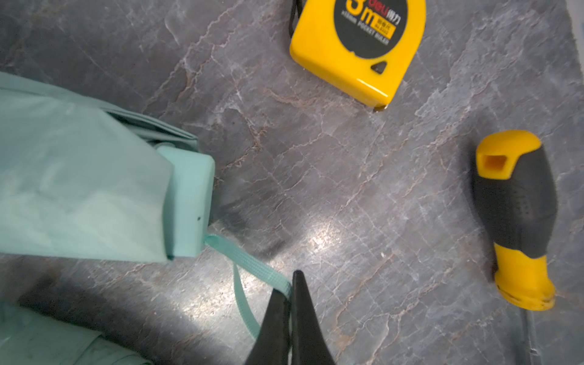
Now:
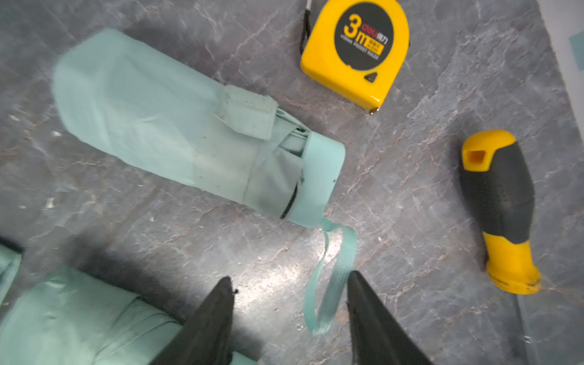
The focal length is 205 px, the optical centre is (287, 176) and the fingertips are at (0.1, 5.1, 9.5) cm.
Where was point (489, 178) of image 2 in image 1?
[510, 187]
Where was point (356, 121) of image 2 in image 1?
[357, 120]
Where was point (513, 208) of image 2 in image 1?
[535, 221]
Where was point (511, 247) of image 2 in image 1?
[527, 261]
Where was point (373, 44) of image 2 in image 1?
[382, 25]
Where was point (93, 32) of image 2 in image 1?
out of view
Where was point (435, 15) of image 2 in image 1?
out of view
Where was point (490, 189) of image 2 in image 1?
[509, 199]
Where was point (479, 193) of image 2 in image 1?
[495, 203]
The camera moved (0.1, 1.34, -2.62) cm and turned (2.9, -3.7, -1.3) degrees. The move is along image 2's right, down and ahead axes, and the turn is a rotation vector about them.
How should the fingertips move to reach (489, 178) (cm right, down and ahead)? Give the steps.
Match in image 1: (510, 187)
Lens distortion: small
With the camera's turn undone = (510, 187) rotated by (-2.9, 3.7, 1.3) degrees = (542, 204)
Parallax in x = 542 - 489 = 53 px
Pixels from centre = 542 - 287 = 255 px
Depth = (focal length · move right - pixels from centre · move ahead) / parallax = (205 · 0.1 - 255 · (-2.62)) / 53 = (20.5 - (-668.1)) / 53 = 688.6 / 53 = 13.0 cm
Right of the camera = (x - centre x) · depth / focal length = (489 - 287) · 13.0 / 205 = 12.8 cm
Down from the camera = (y - centre y) · depth / focal length = (178 - 176) · 13.0 / 205 = 0.1 cm
From the fingertips = (right, down, depth) - fingertips = (12.8, 0.1, 13.0) - (0.1, 5.1, 9.5) = (12.7, -5.0, 3.5) cm
Between the fingers? no
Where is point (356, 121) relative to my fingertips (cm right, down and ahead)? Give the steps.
Match in image 1: (357, 120)
Lens distortion: small
With the camera's turn undone = (357, 120) rotated by (-2.9, 3.7, 1.3) degrees = (372, 132)
Parallax in x = 372 - 356 = 16 px
Pixels from centre = 372 - 287 = 85 px
Depth = (focal length · move right - pixels from centre · move ahead) / parallax = (205 · 0.1 - 85 · (-2.62)) / 16 = (20.5 - (-222.7)) / 16 = 243.2 / 16 = 15.2 cm
Right of the camera ≈ 5.2 cm
Down from the camera ≈ -3.8 cm
From the fingertips = (right, down, depth) - fingertips = (5.2, -3.8, 15.2) - (0.1, 5.1, 9.5) = (5.1, -8.9, 5.7) cm
Between the fingers? no
